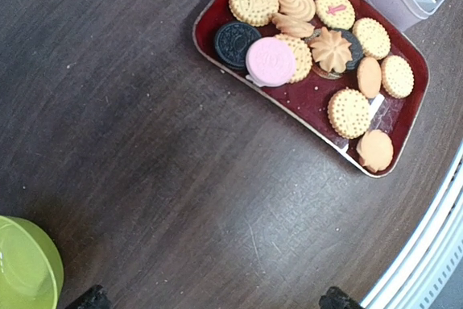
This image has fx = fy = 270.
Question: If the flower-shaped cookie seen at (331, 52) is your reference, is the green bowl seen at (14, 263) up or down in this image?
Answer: down

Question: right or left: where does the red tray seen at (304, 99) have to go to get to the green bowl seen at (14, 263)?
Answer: left

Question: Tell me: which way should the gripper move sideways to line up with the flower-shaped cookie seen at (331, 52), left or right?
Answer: right

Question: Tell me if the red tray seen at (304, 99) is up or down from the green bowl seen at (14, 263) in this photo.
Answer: up

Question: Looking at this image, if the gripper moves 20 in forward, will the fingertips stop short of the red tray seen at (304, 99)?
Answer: No.

